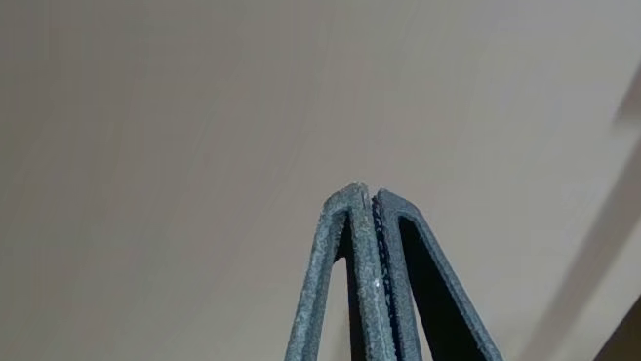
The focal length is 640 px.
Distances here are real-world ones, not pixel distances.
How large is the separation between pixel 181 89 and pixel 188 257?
142 mm

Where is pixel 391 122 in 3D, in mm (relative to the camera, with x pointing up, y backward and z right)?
(34, -382, 42)

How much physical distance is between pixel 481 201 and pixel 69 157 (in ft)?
0.872

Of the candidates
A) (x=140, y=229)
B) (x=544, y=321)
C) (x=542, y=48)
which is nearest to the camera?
(x=542, y=48)

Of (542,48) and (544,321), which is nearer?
(542,48)

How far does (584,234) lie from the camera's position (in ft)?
1.509

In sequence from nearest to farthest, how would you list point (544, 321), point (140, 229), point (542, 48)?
point (542, 48) < point (140, 229) < point (544, 321)

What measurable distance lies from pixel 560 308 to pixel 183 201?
1.055 ft

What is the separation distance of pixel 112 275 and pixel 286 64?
0.216 metres

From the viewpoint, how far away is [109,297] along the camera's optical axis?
1.562 ft

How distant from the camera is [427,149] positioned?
0.397 metres

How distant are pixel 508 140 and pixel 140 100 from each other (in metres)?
0.221

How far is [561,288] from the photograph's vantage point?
503mm

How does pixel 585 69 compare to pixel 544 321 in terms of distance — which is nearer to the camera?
pixel 585 69

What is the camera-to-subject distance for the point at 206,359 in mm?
543

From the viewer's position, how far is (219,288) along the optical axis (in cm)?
47.7

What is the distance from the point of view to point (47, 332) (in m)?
0.502

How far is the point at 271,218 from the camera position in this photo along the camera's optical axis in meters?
0.429

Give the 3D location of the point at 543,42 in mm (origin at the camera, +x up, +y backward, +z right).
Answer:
(74, -351, 121)

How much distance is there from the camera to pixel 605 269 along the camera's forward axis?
0.491 m

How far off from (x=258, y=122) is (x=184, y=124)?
0.043m

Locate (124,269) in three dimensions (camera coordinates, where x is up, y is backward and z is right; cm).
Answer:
(-6.5, -45.6, -14.2)

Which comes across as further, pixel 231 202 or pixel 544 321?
pixel 544 321
